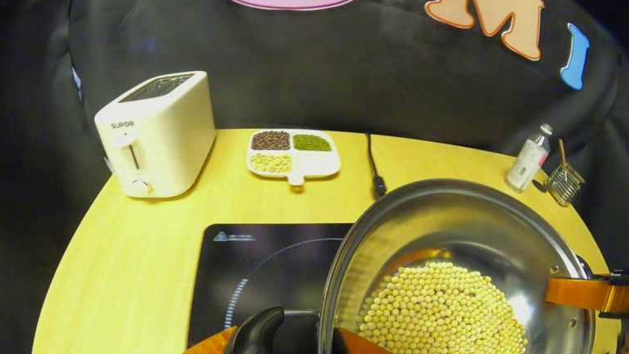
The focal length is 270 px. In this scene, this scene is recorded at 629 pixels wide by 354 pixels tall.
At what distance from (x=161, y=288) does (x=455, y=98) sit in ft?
2.252

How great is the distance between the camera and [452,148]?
607 mm

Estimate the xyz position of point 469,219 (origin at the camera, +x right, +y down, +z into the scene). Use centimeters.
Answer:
(15.1, 4.0, 22.0)

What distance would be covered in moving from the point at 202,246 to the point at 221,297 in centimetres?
7.0

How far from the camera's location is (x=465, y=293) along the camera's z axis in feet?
0.645

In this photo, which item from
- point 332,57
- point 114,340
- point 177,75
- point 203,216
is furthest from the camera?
point 332,57

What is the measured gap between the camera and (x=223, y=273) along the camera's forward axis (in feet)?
0.727

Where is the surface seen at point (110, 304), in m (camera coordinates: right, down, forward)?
(-0.234, 0.156, 0.199)

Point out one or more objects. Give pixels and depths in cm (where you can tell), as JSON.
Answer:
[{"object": "induction cooktop", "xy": [253, 265], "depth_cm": 23.4}, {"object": "black cable", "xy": [379, 186]}, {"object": "cream toaster", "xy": [159, 134], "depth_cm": 29.0}, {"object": "wire holder", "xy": [565, 184]}, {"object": "wooden table", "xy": [130, 281], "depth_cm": 23.2}, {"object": "pot", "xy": [460, 248], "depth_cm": 22.8}]

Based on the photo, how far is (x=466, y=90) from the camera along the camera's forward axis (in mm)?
514

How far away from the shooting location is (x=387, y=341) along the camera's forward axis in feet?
0.519

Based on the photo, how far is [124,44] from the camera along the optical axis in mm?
378

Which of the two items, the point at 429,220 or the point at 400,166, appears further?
the point at 400,166

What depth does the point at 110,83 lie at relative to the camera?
1.414 feet

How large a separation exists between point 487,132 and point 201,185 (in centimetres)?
70.6

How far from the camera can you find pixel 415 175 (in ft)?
1.569

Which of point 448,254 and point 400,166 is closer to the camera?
point 448,254

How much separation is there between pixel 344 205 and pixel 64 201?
0.638m
